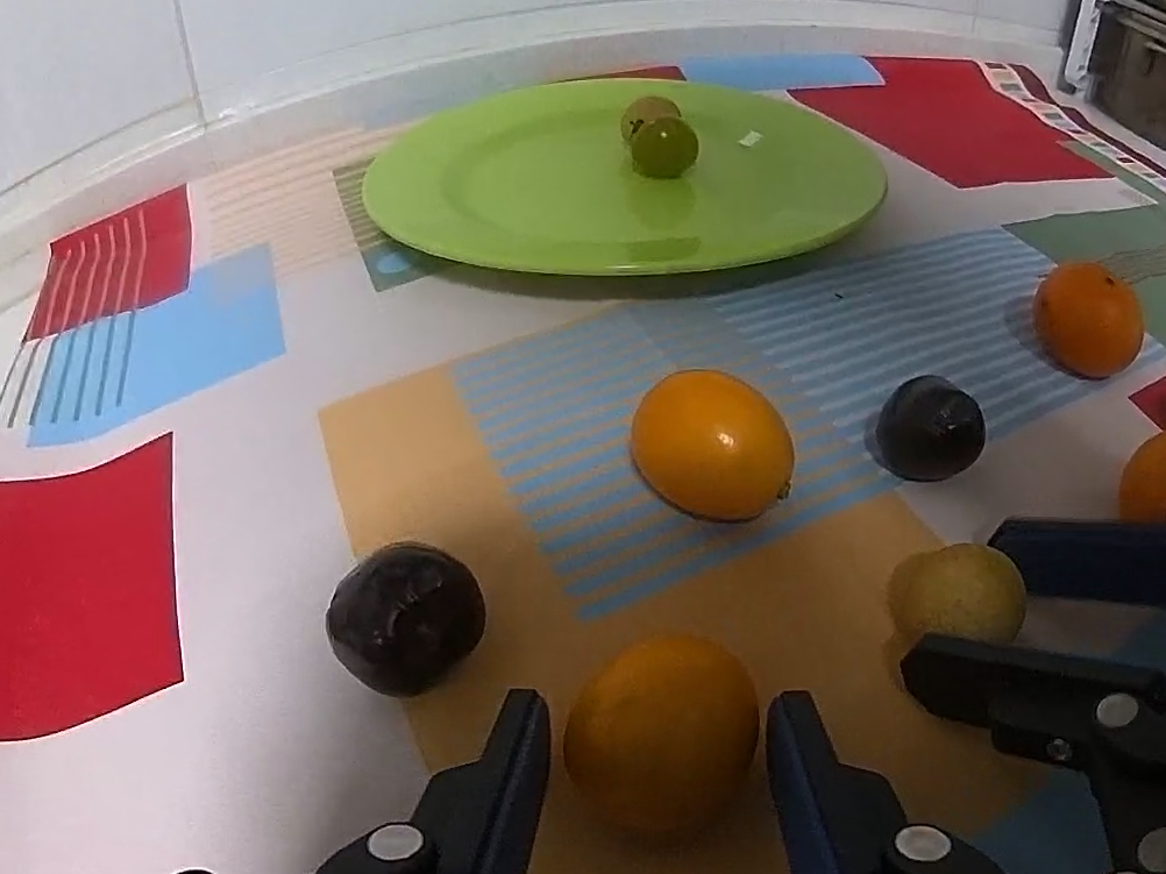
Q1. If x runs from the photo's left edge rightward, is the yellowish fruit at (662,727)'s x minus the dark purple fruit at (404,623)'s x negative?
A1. No.

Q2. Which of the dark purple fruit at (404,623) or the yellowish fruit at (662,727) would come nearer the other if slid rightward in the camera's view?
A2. The dark purple fruit.

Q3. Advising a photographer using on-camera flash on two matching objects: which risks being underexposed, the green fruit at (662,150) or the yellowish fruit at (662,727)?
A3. The green fruit.

